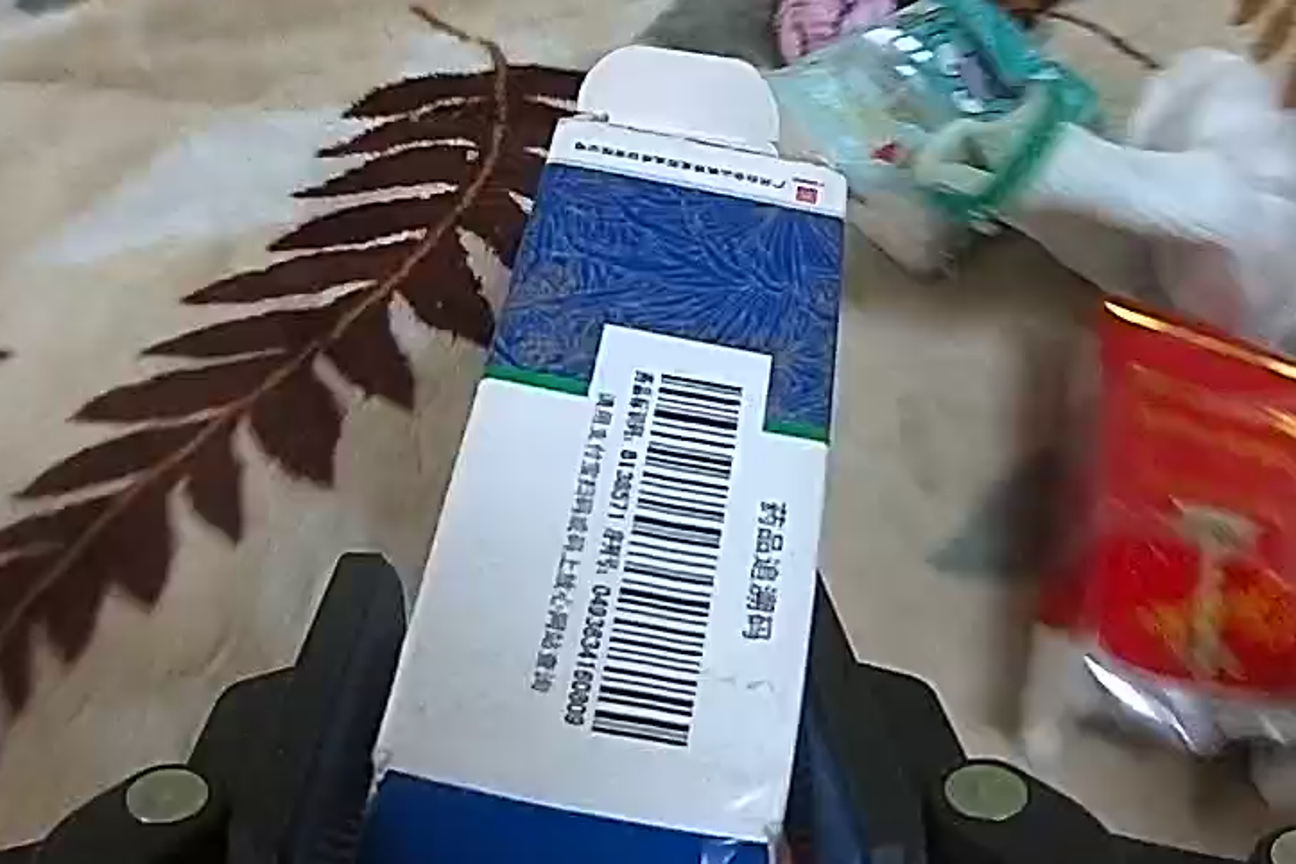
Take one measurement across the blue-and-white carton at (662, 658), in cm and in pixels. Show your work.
Real span ≈ 3.4 cm
Opposite edges: (416, 605), (800, 689)
Span in the image = √((800 - 416)² + (689 - 605)²) = 393 px
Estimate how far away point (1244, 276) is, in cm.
18.0
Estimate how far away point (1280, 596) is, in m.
0.156
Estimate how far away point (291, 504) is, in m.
0.180
